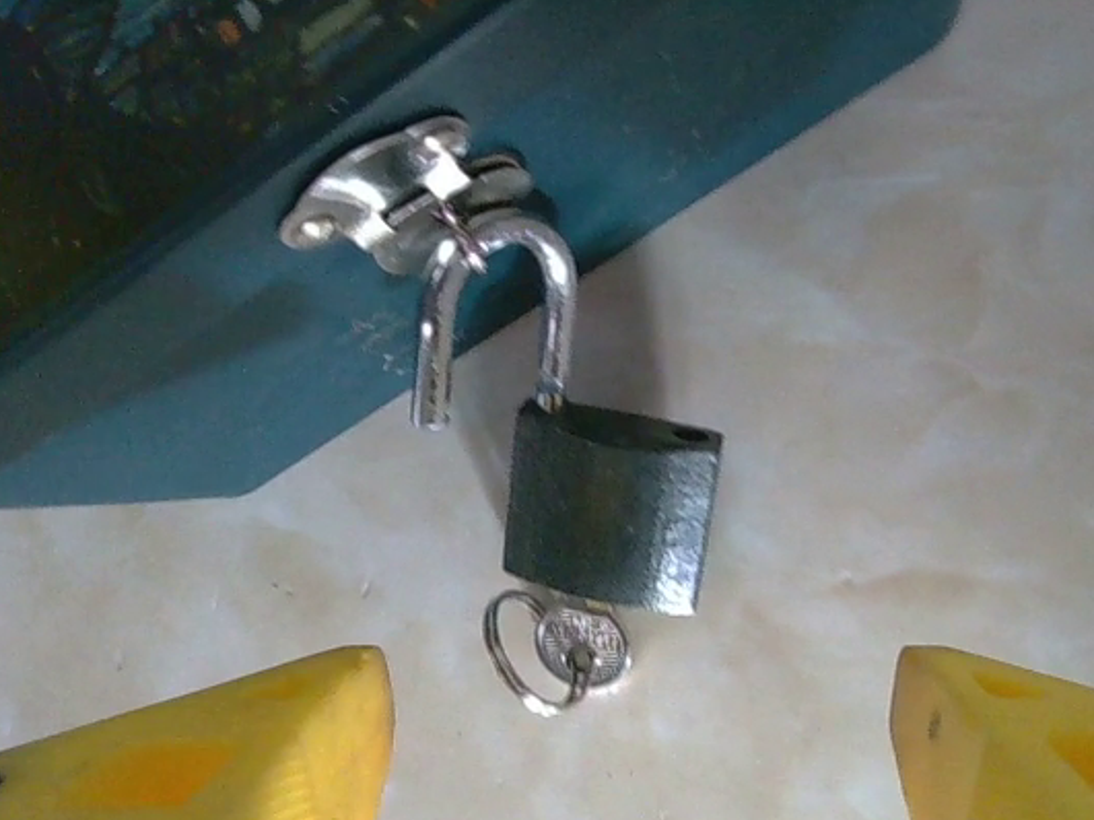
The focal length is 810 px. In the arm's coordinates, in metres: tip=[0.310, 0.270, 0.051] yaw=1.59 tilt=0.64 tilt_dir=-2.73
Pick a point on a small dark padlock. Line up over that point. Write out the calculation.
Small dark padlock: at (610, 507)
Where the gripper would land: (709, 628)
Offset right in the picture ≈ -0.010 m
Offset up in the picture ≈ 0.019 m
Picture right, in the arm's axes = (cos(yaw), sin(yaw)) = (cos(1.59), sin(1.59)) = (-0.019, 1.000)
Picture up, in the arm's axes = (-sin(yaw), cos(yaw)) = (-1.000, -0.019)
Move = offset right × picture right + offset up × picture up = -0.010 × (-0.019, 1.000) + 0.019 × (-1.000, -0.019) = (-0.019, -0.010) m
Target = tip + move = (0.310, 0.270) + (-0.019, -0.010) = (0.291, 0.260) m
Length of the move = √((-0.019)² + (-0.010)²) = 0.021 m
Lined up before moving (within 0.02 m)? 0.021 ≥ 0.02, so no
